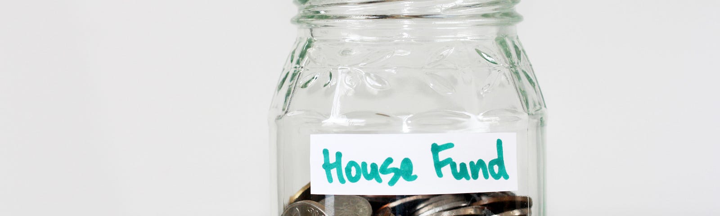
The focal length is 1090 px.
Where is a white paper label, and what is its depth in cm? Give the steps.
Position in the image: (413, 163)
Endpoints: (311, 164), (515, 163)
Apparent size = sqrt((515 - 311)^2 + (164 - 163)^2) = 204 px
Real size ≈ 6.2 cm
Depth = focal length * real size / apparent size = 1090 * 6.2 / 204 = 33.1 cm
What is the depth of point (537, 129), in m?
0.36
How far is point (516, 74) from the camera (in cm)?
35.2
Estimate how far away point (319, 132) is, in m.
0.34
